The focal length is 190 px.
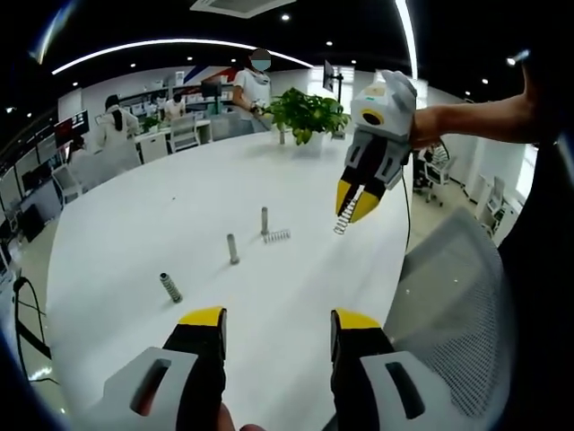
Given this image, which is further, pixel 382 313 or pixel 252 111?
pixel 252 111

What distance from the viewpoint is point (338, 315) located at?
0.10m

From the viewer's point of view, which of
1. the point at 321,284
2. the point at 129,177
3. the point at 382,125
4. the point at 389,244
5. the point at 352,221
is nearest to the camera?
the point at 382,125

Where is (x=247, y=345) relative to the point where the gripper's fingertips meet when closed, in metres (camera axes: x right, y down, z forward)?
(-0.046, 0.093, 0.084)

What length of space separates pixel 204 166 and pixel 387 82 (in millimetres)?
732

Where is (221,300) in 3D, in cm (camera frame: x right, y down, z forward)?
(-8.8, 11.1, 25.2)

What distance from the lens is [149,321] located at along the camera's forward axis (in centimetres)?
20.1

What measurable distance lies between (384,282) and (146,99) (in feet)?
20.01

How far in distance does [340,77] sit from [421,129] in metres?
2.21

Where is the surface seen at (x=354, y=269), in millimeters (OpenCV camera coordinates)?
(127, 80, 309)

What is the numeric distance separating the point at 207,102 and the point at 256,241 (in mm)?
5933

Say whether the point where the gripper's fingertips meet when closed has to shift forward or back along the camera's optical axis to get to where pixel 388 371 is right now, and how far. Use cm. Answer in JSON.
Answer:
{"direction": "back", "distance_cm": 6.7}

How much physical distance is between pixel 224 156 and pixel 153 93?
5341mm

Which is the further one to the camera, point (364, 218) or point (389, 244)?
point (364, 218)

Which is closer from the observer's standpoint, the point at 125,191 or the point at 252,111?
the point at 125,191

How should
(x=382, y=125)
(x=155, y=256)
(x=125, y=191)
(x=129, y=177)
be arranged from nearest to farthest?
(x=382, y=125) < (x=155, y=256) < (x=125, y=191) < (x=129, y=177)

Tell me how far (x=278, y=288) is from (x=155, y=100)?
19.645 feet

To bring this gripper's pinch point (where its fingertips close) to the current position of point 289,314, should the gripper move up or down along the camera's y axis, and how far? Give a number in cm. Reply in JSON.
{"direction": "down", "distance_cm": 6.6}

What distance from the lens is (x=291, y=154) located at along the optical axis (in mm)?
868

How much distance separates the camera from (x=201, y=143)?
2868 millimetres

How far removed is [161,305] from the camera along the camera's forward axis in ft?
0.75

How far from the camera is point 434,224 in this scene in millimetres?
1872

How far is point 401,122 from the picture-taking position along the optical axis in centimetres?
15.9

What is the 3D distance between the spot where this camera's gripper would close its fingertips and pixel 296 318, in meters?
0.14

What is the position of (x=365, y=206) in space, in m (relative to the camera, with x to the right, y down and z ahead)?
(0.104, -0.023, 0.221)

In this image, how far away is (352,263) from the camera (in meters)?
0.32

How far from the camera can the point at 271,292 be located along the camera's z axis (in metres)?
0.27
